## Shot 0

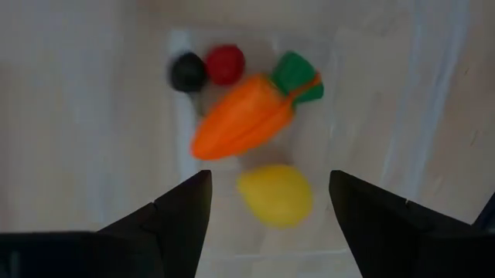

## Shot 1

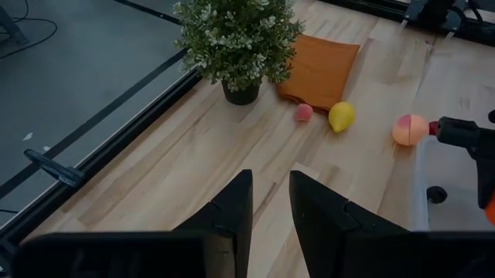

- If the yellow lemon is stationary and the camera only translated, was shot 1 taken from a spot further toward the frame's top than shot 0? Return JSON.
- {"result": "no"}
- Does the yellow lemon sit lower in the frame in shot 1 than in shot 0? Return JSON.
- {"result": "no"}
